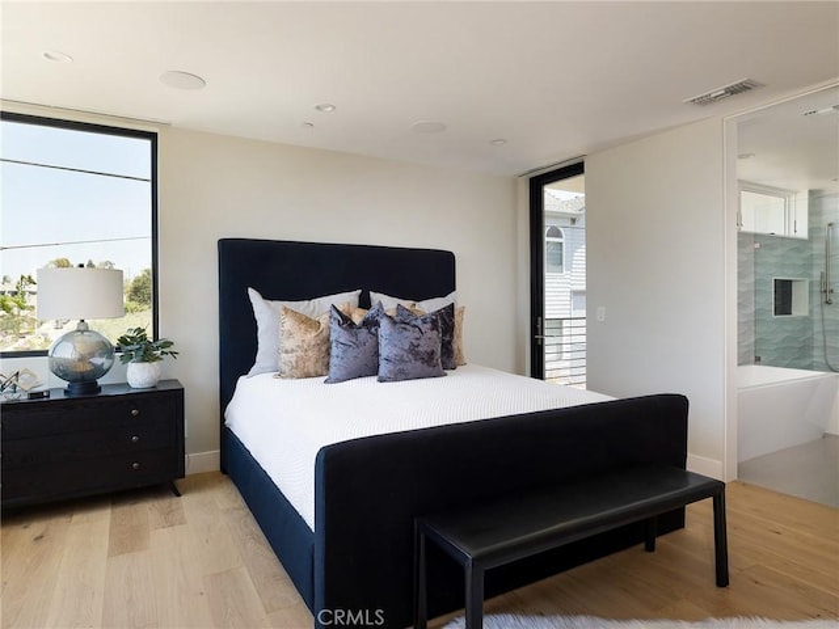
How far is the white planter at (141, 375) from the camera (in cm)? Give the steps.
Endpoints: (125, 374), (160, 374)
Actual size ≈ 20.7 cm
Size in pixels = 160 − 125 = 35 px
Focal length ≈ 500 px
Depth = focal length × actual size / size in pixels = 500 × 20.7 / 35 = 295.7 cm
